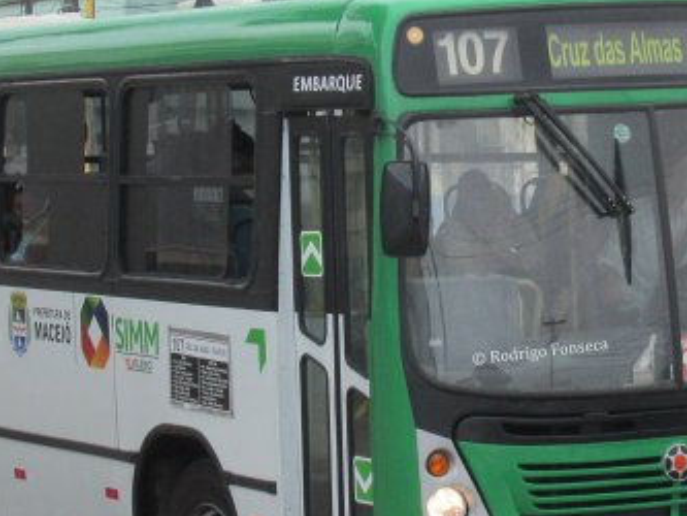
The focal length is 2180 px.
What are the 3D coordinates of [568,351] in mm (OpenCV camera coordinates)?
(829, 346, 8065)

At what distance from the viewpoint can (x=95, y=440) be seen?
396 inches

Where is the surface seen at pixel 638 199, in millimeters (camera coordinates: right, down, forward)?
(1107, -220, 8231)

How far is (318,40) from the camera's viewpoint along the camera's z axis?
8530 mm

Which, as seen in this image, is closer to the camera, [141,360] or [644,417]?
[644,417]

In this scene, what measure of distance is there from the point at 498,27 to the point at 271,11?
115cm

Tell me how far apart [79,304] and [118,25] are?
131cm

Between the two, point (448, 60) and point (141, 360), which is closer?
point (448, 60)

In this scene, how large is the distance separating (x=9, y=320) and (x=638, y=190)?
3815mm

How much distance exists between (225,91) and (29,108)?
6.20 feet

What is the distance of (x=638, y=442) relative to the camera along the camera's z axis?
8.09 m

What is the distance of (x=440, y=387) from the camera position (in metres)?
7.98

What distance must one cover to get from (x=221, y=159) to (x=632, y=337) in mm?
2005

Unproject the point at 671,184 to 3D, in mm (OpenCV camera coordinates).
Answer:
(1244, -278, 8322)

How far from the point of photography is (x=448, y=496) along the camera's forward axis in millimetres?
7938

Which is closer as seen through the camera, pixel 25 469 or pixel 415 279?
pixel 415 279

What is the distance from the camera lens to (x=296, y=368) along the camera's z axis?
8.56 metres

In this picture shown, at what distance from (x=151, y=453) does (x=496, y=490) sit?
2.24 meters

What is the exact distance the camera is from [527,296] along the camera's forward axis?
8.07 metres

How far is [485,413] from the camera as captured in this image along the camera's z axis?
26.2 ft

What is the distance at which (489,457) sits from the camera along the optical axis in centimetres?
794
